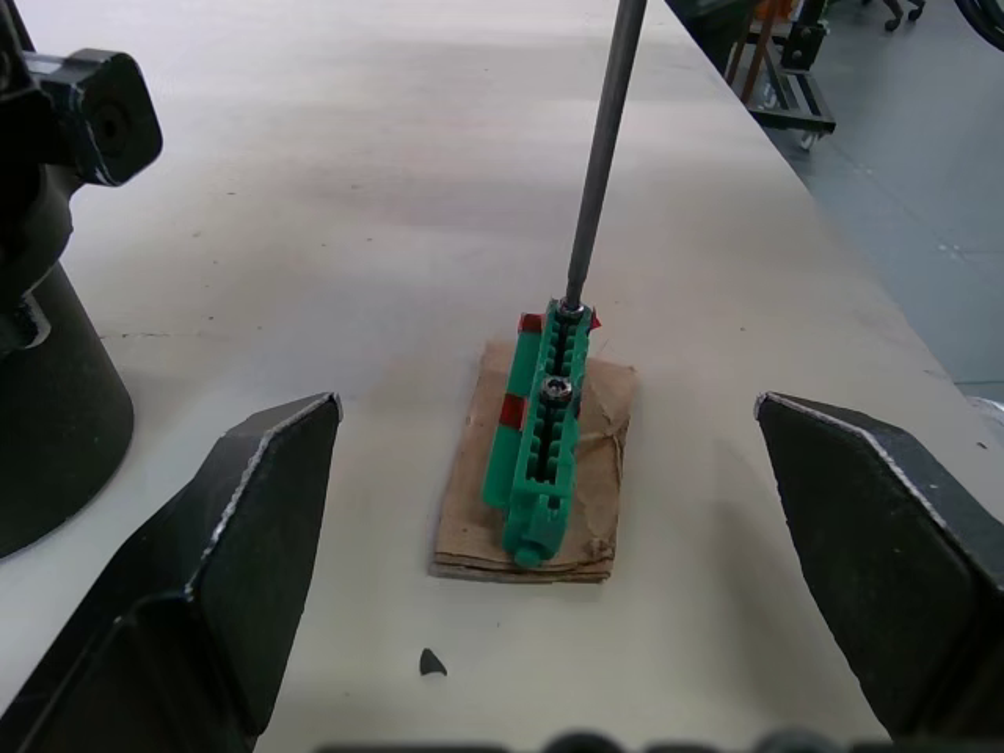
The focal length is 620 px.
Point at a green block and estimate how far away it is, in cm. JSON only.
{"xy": [531, 461], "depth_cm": 9.2}
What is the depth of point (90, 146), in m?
0.068
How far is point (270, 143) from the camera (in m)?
0.196
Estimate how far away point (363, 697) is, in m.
0.081
